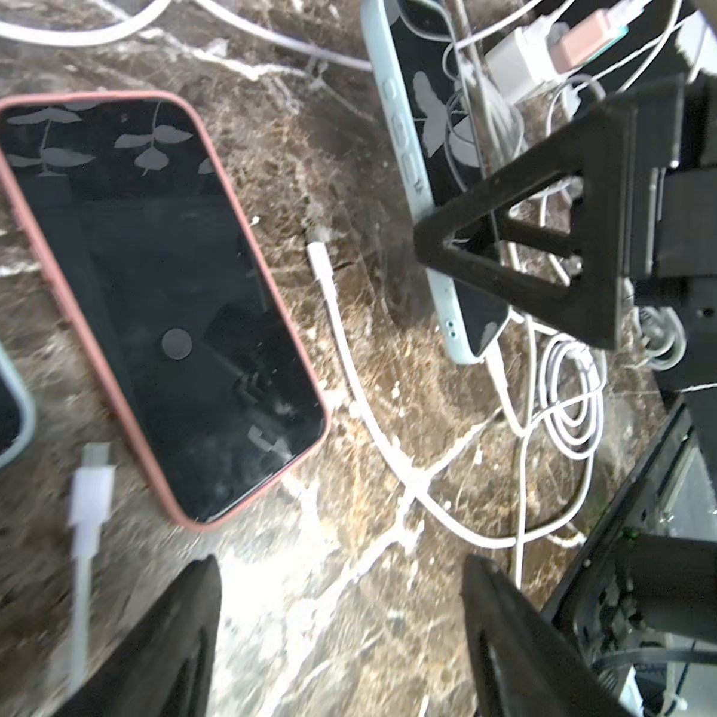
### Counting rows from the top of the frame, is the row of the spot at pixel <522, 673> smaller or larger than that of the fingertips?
larger

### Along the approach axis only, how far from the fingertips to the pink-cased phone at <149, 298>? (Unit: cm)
7.6 cm

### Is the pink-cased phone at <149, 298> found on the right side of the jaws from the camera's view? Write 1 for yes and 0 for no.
0

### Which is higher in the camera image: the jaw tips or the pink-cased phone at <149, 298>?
the pink-cased phone at <149, 298>

